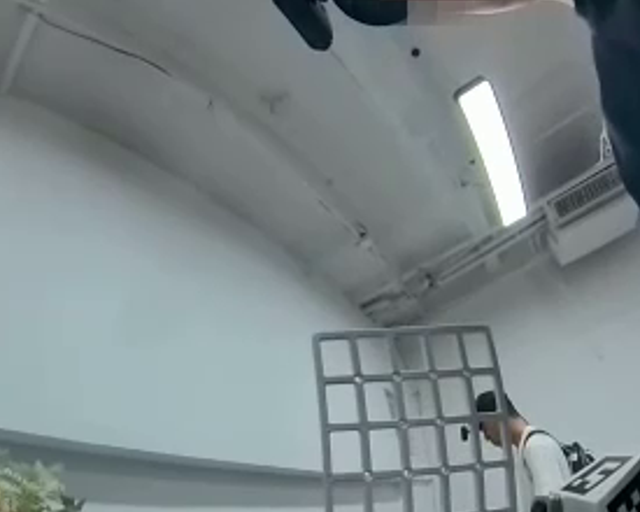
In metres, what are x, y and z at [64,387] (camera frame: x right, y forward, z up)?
(-0.675, 0.729, -0.329)

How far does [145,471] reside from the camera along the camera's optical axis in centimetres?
87.1

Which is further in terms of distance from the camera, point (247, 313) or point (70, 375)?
point (247, 313)

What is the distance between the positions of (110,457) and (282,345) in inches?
45.86

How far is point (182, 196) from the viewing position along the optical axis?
193.9cm

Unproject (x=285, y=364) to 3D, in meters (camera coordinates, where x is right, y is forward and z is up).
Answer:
(-0.157, 1.797, -0.545)

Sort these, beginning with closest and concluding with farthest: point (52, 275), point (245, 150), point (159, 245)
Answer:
point (52, 275)
point (159, 245)
point (245, 150)

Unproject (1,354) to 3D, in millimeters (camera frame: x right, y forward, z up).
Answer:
(-796, 625, -205)

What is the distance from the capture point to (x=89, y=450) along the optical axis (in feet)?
2.37

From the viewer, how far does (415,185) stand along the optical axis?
2891 millimetres

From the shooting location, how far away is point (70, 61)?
1399mm

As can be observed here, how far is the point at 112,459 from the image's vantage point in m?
0.80

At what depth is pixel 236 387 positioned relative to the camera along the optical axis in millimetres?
1360

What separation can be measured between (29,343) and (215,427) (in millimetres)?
727

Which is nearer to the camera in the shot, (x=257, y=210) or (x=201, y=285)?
(x=201, y=285)

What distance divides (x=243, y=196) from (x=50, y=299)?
1.57 metres

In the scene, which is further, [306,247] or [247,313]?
[306,247]

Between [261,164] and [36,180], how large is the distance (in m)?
1.32

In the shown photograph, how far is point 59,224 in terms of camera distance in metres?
1.08

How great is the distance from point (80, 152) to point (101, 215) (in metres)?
0.42

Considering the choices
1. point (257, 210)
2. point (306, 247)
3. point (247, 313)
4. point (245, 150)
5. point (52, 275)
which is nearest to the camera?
point (52, 275)

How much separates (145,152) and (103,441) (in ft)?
5.33

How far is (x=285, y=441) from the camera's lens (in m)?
1.44
